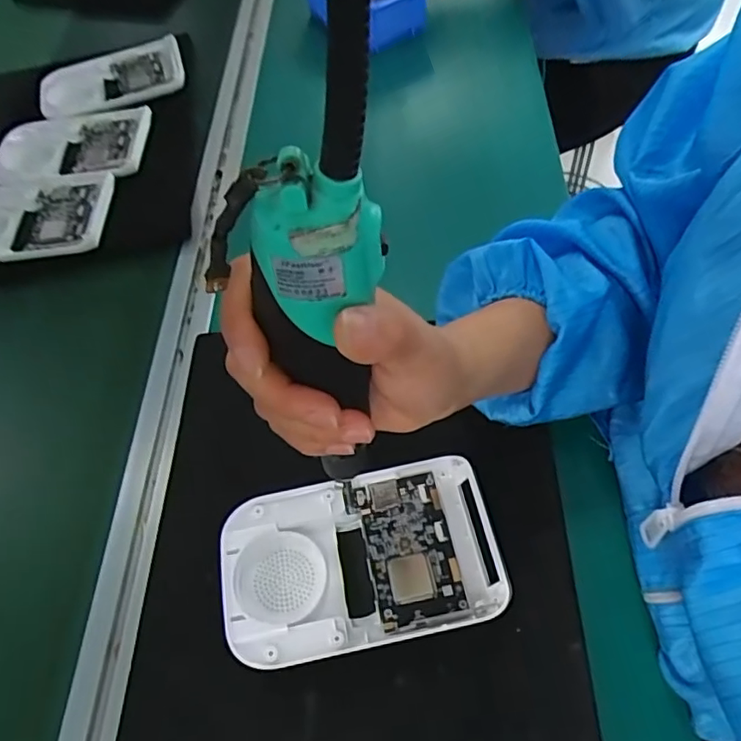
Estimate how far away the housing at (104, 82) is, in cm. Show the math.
Edge pixels: (39, 104), (182, 60)
True span ~ 15.5 cm
Span in the image = sqrt((182 - 39)**2 + (104 - 60)**2) = 150 px
Focal length ~ 590 px
Distance = focal length * true span / span in the image = 590 * 15.5 / 150 = 61.0 cm
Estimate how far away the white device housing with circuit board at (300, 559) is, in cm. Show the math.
Edge pixels: (221, 597), (494, 535)
True span ~ 16.1 cm
Span in the image = sqrt((494 - 221)**2 + (597 - 535)**2) = 280 px
Distance = focal length * true span / span in the image = 590 * 16.1 / 280 = 33.9 cm
